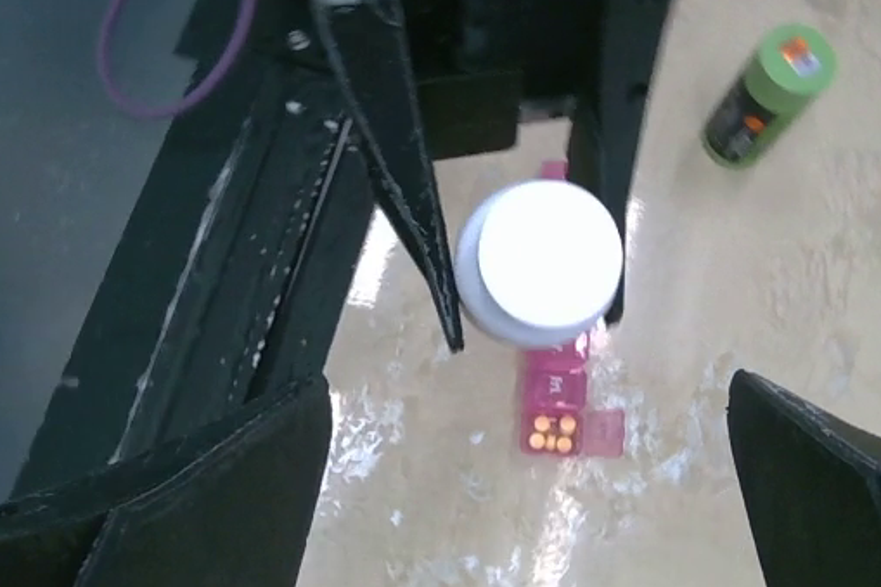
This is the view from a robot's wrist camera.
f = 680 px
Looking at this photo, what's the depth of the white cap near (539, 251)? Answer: 17.8 centimetres, roughly.
